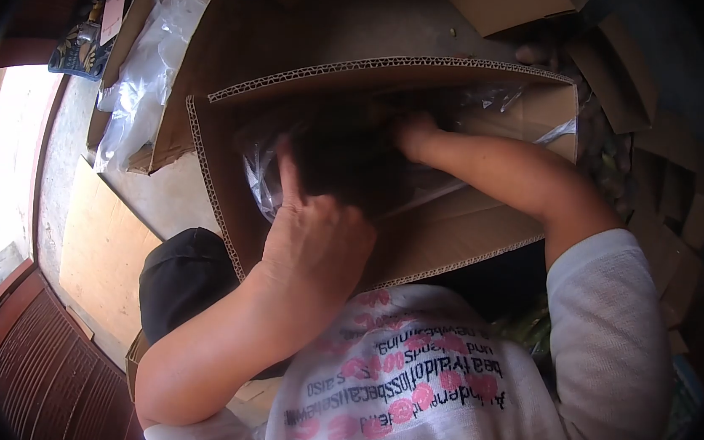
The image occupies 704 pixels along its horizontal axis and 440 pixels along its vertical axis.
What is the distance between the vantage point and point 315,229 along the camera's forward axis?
161mm

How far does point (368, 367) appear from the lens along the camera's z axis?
202 mm

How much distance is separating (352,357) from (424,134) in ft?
0.985

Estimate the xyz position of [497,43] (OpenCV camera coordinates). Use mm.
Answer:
(416, -506, 526)

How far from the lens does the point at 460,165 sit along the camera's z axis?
0.261 metres

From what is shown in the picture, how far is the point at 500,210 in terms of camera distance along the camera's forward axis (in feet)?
1.024

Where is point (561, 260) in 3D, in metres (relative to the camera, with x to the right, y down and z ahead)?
(0.151, 0.029, 0.140)

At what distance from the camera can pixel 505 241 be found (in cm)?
23.2

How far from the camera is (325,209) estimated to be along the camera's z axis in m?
0.172

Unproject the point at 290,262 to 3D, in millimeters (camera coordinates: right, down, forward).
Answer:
(-35, 24, 144)

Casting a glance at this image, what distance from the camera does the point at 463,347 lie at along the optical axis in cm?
17.9

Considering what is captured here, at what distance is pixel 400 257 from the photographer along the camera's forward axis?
0.232 m

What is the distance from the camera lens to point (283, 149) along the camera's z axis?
0.647 ft

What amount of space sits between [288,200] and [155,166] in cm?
31.0
